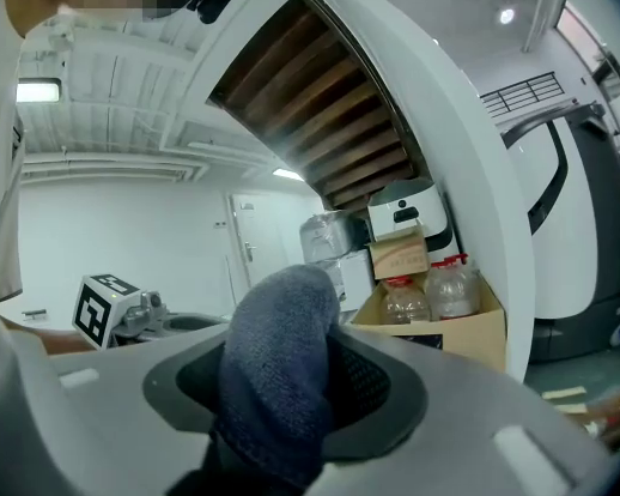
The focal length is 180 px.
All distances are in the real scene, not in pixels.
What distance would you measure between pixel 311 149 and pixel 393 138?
90.3 centimetres

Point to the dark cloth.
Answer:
(274,376)

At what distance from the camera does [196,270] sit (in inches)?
87.25

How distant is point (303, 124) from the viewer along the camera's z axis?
5.454 ft

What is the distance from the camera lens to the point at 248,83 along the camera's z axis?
3.940 ft

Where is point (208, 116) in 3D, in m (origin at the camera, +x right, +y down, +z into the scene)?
(-1.011, -1.341, 1.401)

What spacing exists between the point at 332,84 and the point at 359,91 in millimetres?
267

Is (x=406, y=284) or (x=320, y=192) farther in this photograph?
(x=320, y=192)

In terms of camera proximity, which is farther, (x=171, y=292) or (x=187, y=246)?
(x=187, y=246)

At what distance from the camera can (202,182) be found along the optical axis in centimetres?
246.6

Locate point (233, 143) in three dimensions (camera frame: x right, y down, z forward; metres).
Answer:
(-1.046, -1.471, 2.151)

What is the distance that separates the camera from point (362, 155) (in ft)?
6.121

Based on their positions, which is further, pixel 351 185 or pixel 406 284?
pixel 351 185

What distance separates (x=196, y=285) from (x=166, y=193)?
1386mm

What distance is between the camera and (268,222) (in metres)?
3.346

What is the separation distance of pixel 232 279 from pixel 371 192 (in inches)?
93.35

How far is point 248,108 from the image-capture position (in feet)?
4.807

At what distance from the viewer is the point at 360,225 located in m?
1.825
